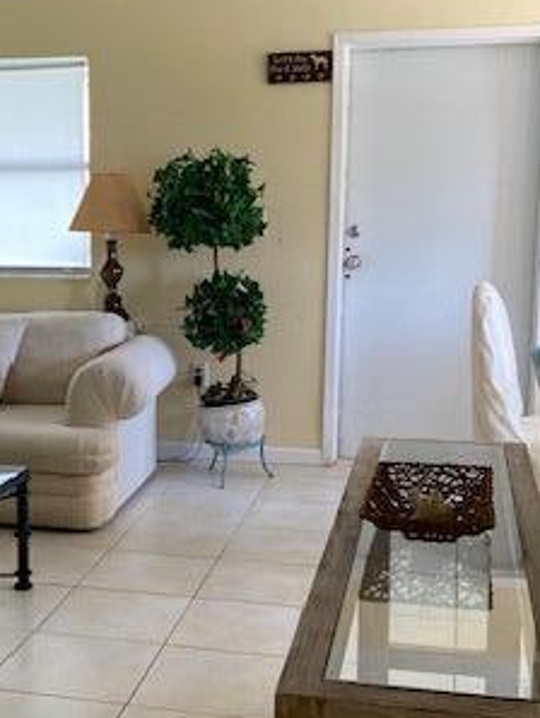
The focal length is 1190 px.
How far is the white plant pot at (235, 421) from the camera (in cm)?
528.5
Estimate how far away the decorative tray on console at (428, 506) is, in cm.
236.5
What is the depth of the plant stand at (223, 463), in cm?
547.9
